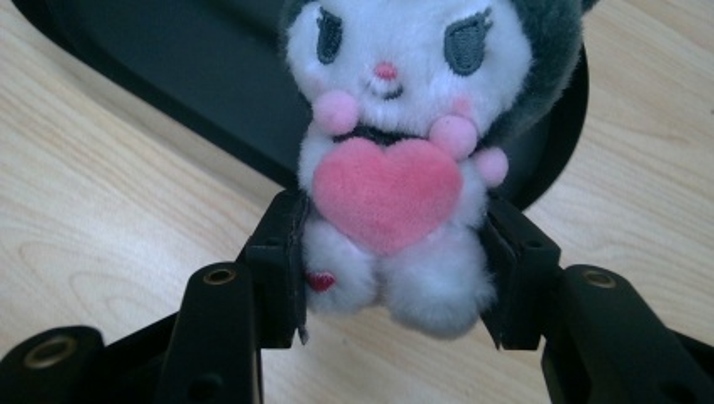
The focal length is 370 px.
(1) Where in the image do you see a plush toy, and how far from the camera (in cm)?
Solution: <396, 159>, 6 centimeters
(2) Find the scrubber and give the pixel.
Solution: No scrubber in view, so I can't say.
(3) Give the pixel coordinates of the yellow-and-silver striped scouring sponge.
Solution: I don't see any yellow-and-silver striped scouring sponge in this image.
